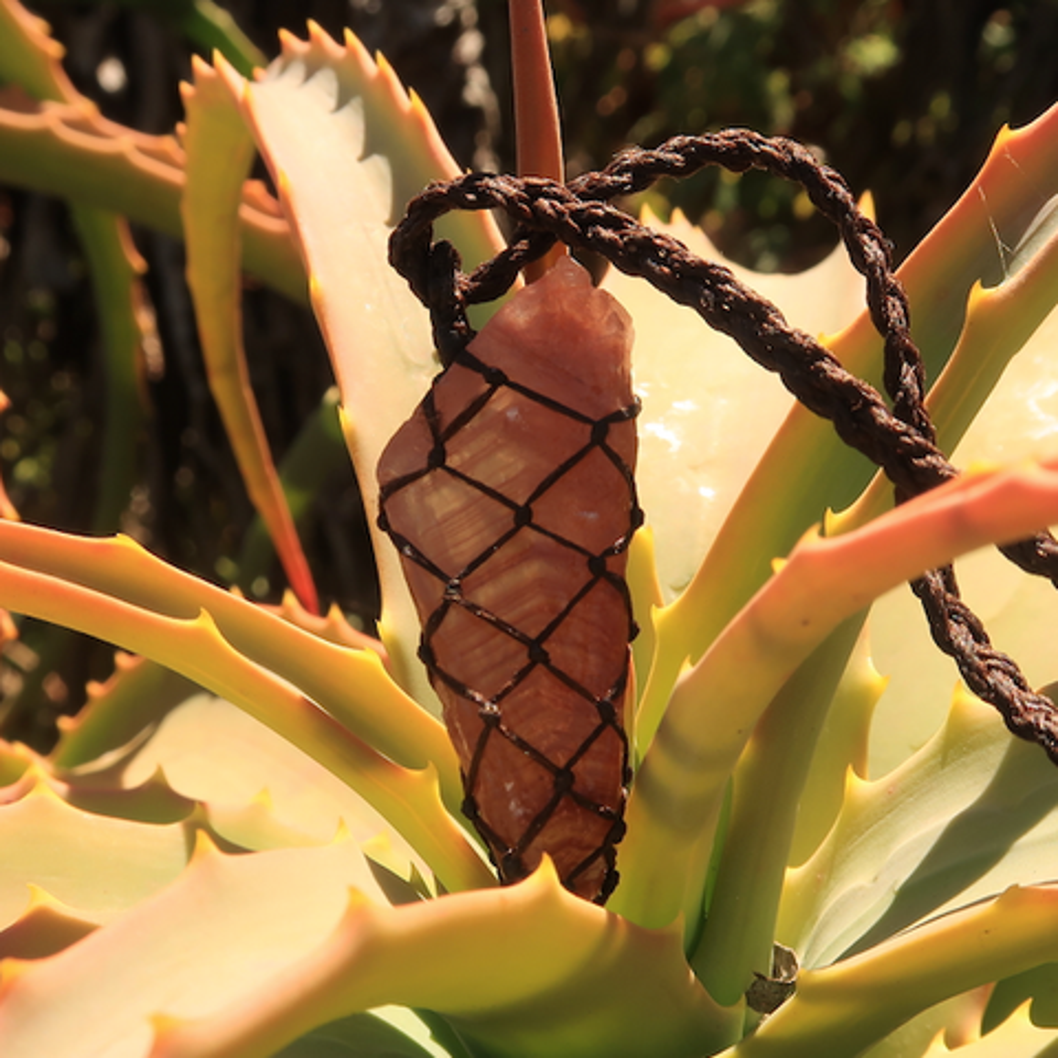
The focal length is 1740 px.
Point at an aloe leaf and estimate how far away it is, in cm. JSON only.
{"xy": [344, 252], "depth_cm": 23.1}
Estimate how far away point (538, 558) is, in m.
0.19
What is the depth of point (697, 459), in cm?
24.1
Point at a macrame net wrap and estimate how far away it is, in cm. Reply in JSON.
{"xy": [530, 569], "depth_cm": 19.3}
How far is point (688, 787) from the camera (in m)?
0.18
